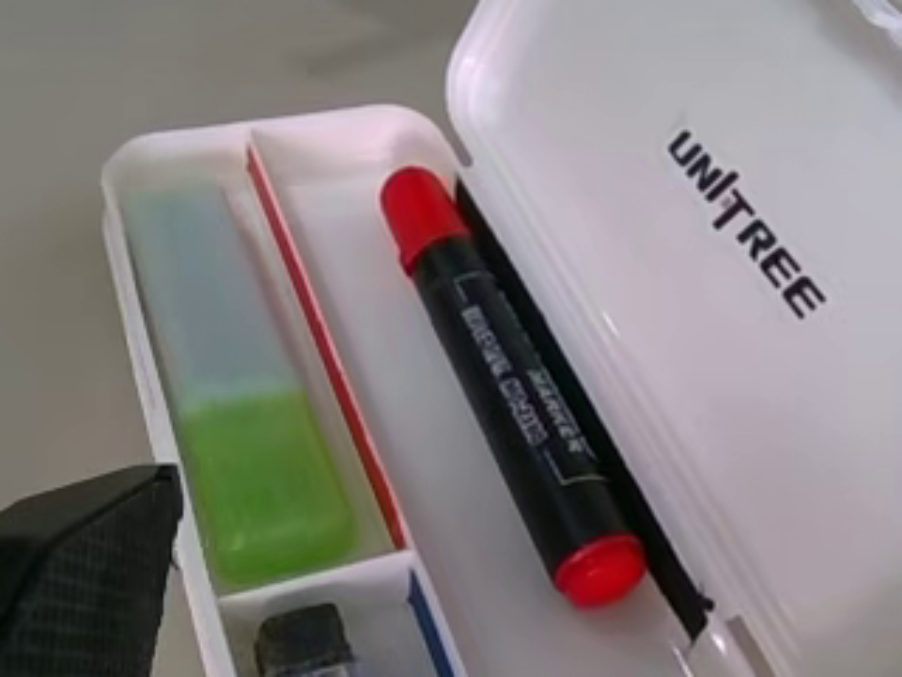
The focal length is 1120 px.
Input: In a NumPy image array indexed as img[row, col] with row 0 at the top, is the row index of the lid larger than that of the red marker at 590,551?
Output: No
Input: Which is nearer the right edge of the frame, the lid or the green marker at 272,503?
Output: The lid
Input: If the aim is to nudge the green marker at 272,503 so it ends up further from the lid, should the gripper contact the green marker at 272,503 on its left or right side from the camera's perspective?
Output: Right
